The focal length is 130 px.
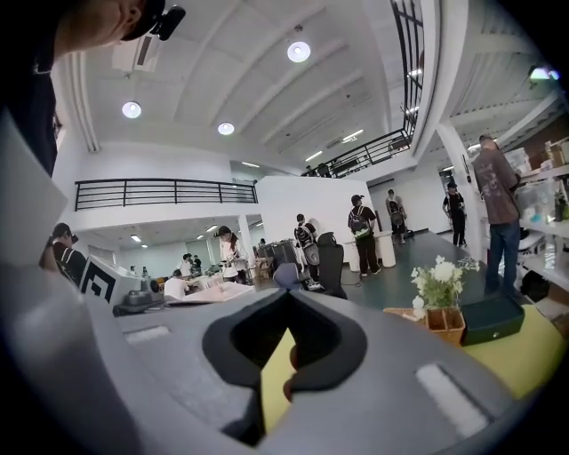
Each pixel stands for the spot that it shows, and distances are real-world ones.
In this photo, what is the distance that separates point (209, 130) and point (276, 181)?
3.432 m

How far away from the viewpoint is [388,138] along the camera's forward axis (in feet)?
11.863

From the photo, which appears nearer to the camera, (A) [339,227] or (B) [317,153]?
(A) [339,227]

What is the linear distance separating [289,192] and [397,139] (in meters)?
4.231

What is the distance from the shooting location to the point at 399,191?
12.936 ft

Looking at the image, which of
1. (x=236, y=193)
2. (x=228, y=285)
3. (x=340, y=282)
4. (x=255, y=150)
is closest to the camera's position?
(x=340, y=282)

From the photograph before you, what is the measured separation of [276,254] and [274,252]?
11.1 cm

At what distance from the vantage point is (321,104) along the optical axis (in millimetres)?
3936

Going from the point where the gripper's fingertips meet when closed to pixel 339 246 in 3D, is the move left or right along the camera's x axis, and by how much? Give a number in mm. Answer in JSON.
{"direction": "right", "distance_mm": 549}

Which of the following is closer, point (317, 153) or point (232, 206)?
point (232, 206)

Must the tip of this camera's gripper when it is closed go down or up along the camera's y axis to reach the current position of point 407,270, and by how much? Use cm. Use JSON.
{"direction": "down", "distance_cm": 82.8}

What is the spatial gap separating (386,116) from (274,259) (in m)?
6.850

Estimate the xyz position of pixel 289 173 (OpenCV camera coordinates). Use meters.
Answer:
(0.106, -2.455, 6.327)

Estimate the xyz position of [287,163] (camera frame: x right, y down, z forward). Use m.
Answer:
(0.020, -3.012, 6.408)

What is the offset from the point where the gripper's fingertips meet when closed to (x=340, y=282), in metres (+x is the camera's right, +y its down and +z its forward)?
(0.537, 0.532, 1.130)

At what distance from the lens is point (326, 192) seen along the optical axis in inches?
138.57

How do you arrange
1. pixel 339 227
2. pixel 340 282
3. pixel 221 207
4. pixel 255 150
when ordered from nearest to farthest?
pixel 340 282
pixel 339 227
pixel 221 207
pixel 255 150

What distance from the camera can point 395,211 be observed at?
12.936 feet

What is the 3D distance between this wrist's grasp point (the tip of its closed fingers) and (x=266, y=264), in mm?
4037

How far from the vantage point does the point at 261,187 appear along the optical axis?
497.7 cm

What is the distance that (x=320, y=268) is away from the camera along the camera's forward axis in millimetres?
1620

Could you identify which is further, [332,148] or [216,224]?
[332,148]

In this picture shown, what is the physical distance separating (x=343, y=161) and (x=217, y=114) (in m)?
4.911

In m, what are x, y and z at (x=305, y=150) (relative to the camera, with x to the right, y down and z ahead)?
(0.932, -3.768, 6.370)

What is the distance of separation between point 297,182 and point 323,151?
3.210 metres

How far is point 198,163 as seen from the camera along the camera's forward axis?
3852 millimetres

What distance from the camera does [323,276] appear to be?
1.523 metres
